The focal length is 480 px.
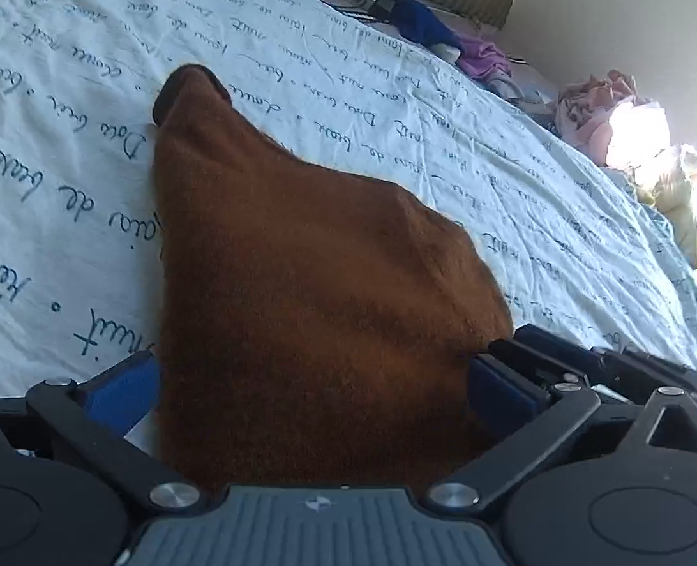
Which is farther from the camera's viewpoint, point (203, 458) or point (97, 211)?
point (97, 211)

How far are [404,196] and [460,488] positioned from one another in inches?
10.77

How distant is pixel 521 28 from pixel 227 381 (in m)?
2.475

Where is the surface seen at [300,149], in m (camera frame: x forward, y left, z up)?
(0.367, 0.038, 0.106)

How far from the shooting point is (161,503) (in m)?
0.059

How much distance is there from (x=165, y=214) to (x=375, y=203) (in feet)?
0.463

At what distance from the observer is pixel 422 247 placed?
0.296m

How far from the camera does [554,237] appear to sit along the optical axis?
0.511 meters

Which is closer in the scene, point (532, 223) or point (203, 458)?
point (203, 458)

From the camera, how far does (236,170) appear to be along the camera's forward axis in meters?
0.256

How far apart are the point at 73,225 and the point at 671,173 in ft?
3.442

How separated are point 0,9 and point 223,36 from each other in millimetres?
228

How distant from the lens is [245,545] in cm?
5.2

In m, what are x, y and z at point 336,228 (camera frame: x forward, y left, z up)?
(0.273, 0.007, 0.031)

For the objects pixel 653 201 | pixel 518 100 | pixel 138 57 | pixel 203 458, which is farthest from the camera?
pixel 518 100

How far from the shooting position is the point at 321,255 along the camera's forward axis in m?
0.238

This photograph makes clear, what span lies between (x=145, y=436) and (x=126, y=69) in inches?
11.07

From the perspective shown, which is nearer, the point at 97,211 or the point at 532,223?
the point at 97,211

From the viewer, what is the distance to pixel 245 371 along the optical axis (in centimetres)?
16.8

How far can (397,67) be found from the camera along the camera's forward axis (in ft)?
1.903

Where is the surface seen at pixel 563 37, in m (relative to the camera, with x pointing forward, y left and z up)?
(1.932, -1.077, 1.169)

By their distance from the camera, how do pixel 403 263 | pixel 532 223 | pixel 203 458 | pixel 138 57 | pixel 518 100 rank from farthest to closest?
1. pixel 518 100
2. pixel 532 223
3. pixel 138 57
4. pixel 403 263
5. pixel 203 458

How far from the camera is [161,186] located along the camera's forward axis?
23.3cm
